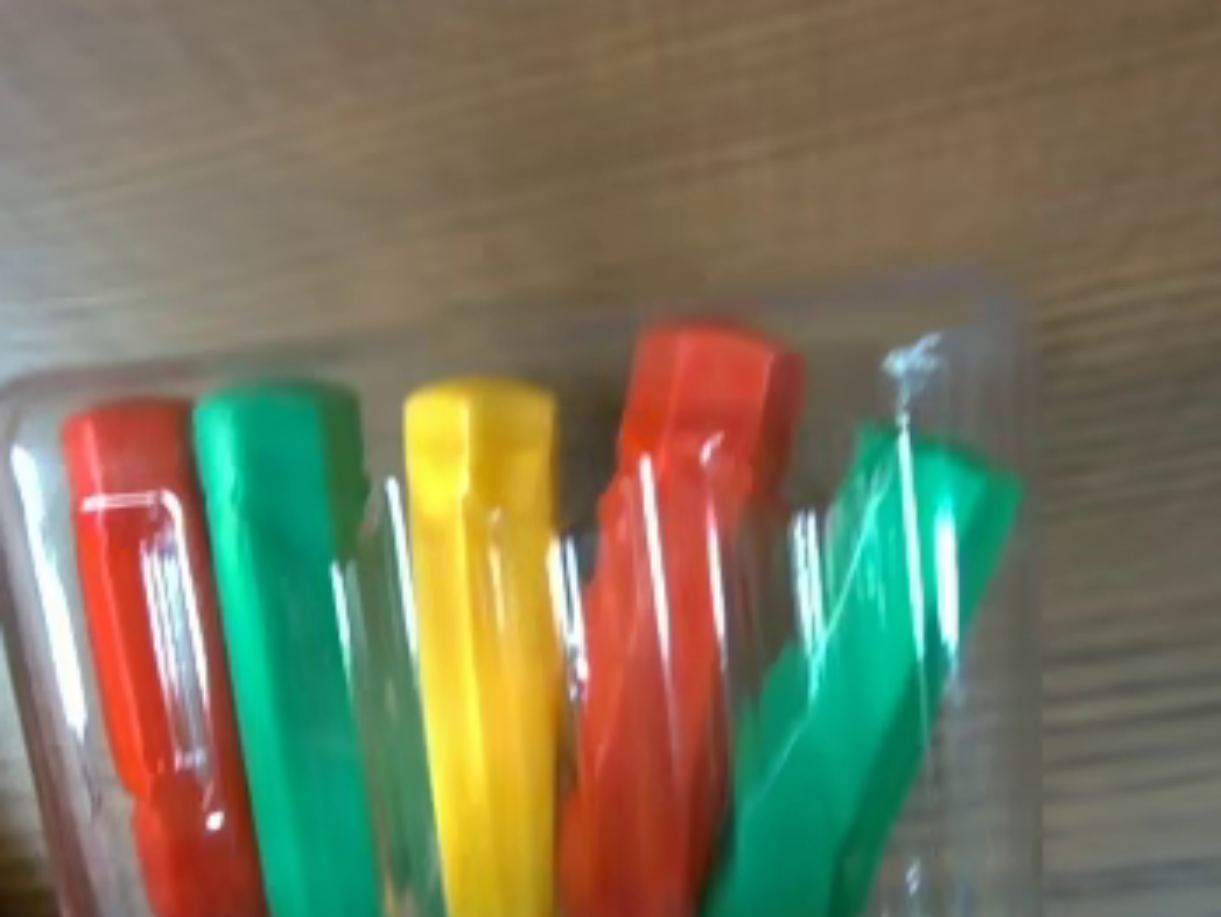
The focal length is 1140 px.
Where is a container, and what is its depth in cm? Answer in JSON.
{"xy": [519, 610], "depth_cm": 8.7}
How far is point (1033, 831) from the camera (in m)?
0.12
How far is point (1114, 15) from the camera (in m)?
0.10
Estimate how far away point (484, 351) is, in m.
0.11
